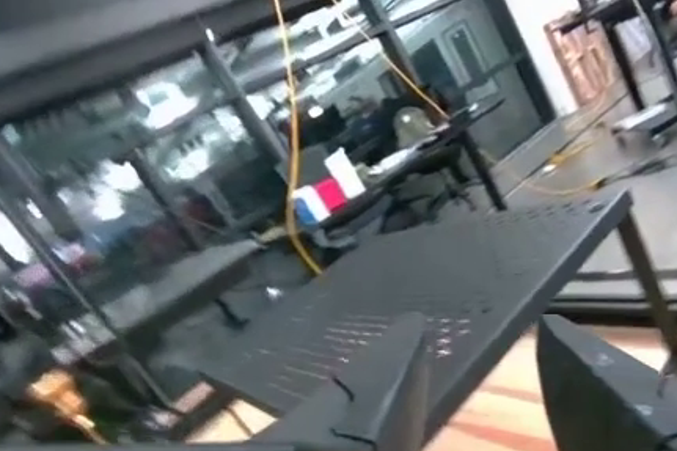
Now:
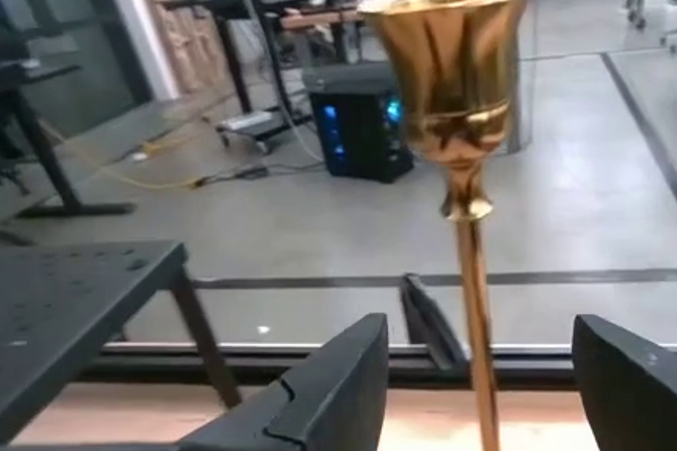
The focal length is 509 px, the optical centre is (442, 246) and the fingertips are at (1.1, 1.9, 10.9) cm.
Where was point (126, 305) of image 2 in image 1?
[590, 240]
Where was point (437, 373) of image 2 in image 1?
out of view
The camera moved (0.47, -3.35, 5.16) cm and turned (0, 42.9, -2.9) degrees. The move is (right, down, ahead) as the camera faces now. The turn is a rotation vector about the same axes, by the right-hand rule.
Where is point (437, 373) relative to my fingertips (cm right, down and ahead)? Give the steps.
Same point in image 1: out of view, so can't triangulate
Depth: about 32.9 cm
Right of the camera = (x - centre x) * depth / focal length = (437 - 442) * 32.9 / 509 = -0.3 cm
Down from the camera = (y - centre y) * depth / focal length = (373 - 246) * 32.9 / 509 = 8.2 cm
From the fingertips = (right, down, depth) - fingertips = (-0.3, 8.2, 32.9) - (1.1, 1.9, 10.9) = (-1.4, 6.3, 22.0) cm
Between the fingers? no
